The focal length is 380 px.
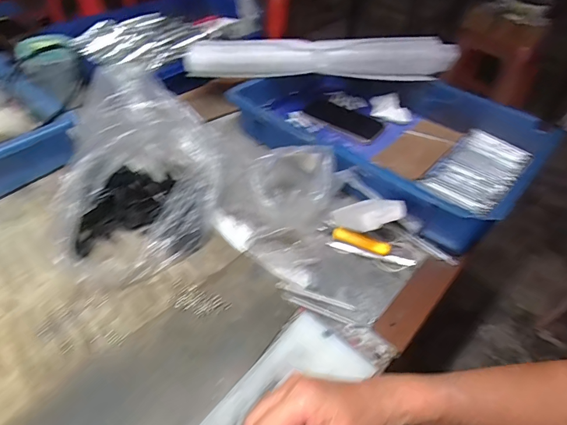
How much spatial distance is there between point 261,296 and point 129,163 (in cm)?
30.2

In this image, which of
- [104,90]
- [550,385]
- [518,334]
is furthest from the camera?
[518,334]

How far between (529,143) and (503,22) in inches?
37.14

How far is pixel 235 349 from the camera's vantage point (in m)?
0.378

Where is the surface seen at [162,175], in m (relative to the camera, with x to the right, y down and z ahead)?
(-0.179, -0.055, 0.557)

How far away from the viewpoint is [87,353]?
37.2cm

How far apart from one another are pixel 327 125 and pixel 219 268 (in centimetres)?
33.0

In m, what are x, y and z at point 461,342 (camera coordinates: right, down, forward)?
(0.483, 0.353, 1.021)

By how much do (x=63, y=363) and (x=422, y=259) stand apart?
16.00 inches

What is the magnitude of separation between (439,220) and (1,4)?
2.179 metres

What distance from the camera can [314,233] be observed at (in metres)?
0.491

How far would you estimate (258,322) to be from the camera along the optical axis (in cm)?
40.1

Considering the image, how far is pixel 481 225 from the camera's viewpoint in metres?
0.413

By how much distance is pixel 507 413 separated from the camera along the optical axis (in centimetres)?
28.9

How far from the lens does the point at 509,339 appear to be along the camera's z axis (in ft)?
3.400

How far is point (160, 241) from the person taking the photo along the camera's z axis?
446mm

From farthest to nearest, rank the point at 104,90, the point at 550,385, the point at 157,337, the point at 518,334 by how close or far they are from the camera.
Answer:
the point at 518,334 → the point at 104,90 → the point at 157,337 → the point at 550,385

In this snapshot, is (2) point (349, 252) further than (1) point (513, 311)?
No

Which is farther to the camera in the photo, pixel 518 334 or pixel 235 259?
pixel 518 334

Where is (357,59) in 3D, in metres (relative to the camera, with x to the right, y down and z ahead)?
(0.120, -0.249, 0.610)

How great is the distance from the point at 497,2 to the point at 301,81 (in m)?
1.088

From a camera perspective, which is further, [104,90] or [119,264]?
[104,90]

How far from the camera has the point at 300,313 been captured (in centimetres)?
41.0
